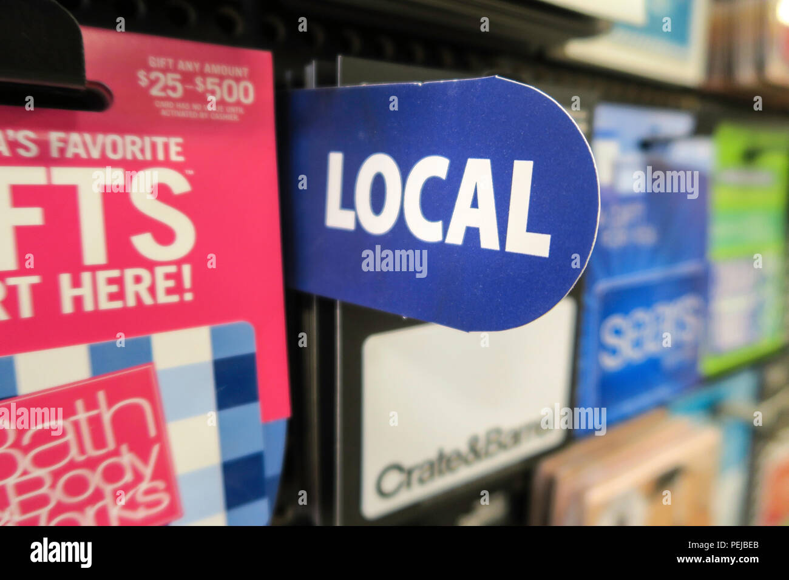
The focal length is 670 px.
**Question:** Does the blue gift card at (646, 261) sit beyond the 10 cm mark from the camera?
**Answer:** Yes.

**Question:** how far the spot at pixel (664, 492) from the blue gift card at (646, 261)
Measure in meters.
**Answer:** 0.096 m.

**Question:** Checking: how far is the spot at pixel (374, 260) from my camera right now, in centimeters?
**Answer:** 15.3 cm.

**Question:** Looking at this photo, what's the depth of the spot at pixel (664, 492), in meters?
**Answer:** 0.276 m.

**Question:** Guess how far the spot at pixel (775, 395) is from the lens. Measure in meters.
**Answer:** 0.385 m.

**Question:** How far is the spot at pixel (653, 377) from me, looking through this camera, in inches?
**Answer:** 11.7 in.

